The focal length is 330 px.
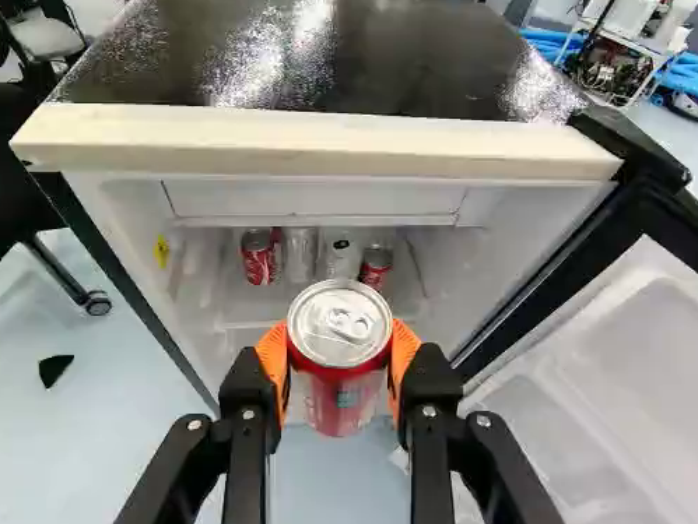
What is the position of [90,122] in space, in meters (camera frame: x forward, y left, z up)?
(0.218, 0.172, 0.093)

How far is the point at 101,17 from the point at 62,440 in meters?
2.887

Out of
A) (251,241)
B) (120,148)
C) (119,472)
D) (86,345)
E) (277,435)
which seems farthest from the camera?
(86,345)

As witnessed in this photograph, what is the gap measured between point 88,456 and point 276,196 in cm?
84.5

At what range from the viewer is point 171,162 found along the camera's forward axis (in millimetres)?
221

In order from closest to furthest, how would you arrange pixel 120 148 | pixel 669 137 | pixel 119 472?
pixel 120 148 < pixel 119 472 < pixel 669 137

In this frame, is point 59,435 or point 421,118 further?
point 59,435

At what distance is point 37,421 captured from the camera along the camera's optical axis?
76.7cm

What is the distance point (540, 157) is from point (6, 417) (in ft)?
3.937

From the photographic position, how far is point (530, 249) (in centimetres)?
37.2

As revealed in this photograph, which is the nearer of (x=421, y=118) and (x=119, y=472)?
(x=421, y=118)

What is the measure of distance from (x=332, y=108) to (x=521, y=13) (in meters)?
3.345

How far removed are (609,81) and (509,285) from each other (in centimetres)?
258.7

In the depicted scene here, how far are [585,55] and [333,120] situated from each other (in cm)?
276.4

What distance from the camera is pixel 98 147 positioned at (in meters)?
0.208

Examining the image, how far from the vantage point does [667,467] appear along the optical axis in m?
0.280

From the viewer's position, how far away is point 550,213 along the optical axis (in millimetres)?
337

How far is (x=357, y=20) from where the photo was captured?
405 mm

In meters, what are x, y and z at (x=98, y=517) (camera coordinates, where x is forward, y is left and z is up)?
(0.670, 0.541, -0.553)

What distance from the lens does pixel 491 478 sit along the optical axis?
10.7 cm

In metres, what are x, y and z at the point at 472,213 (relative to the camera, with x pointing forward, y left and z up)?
(0.424, -0.153, 0.061)

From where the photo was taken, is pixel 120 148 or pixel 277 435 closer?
pixel 277 435

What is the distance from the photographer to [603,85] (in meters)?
2.218
